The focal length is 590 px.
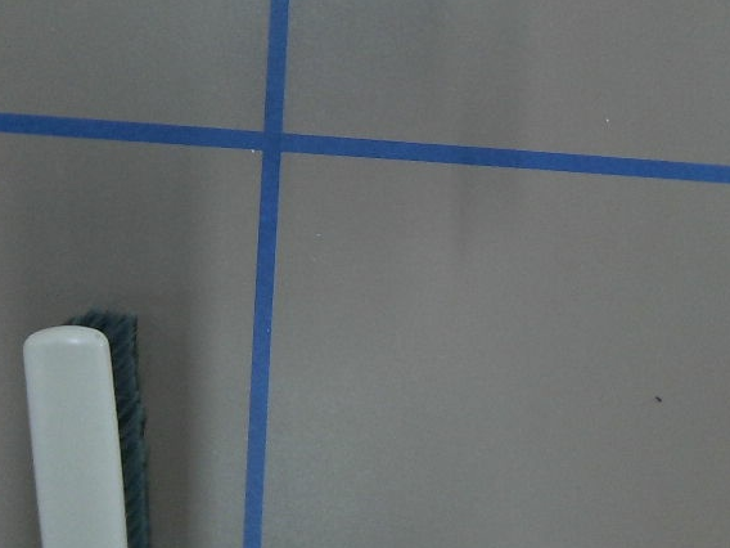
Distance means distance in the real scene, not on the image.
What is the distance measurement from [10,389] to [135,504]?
0.302ft

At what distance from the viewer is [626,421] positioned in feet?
1.15

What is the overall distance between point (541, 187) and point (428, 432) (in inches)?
6.07

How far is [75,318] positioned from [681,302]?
0.34m

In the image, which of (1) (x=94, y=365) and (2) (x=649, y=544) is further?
(2) (x=649, y=544)

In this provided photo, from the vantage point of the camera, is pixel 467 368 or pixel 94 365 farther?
pixel 467 368

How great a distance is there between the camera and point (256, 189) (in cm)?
32.4

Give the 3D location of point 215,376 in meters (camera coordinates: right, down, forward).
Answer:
(-0.083, 0.057, 0.327)

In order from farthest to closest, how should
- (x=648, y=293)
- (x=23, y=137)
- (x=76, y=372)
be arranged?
1. (x=648, y=293)
2. (x=23, y=137)
3. (x=76, y=372)

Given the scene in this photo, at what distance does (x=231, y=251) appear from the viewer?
325 mm

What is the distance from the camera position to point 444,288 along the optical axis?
0.34 m

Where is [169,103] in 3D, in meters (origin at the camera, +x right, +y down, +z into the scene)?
(-0.105, -0.091, 0.317)

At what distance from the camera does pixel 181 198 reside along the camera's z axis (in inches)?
12.61

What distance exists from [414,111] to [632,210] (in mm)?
139

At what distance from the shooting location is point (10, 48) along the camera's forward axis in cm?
30.8

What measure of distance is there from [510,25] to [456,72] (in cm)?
4.0

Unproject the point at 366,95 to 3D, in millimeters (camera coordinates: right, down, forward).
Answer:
(1, -98, 327)

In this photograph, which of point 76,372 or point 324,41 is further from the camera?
point 324,41

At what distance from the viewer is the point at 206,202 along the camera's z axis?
0.32m

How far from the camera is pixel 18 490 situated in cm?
32.0

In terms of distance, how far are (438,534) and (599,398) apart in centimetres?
12.3

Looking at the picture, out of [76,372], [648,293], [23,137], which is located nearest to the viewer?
[76,372]

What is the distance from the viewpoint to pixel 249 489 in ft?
1.09
